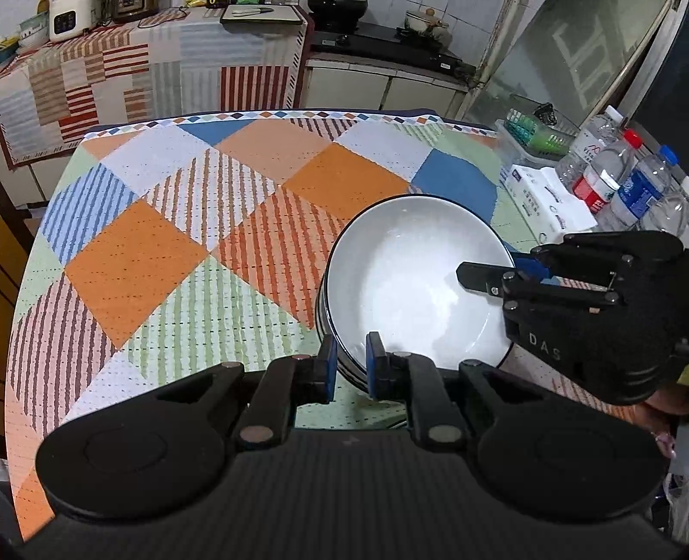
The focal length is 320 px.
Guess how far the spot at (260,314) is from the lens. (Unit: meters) approximately 0.261 meters
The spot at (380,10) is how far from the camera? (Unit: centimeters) approximately 121.1 centimeters
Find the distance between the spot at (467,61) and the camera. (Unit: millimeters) approximately 1240 millimeters
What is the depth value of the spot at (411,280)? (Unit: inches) approximately 7.8 inches
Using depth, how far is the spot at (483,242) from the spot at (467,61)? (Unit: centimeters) approximately 151.0 centimeters
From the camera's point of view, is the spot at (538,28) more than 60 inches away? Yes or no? no
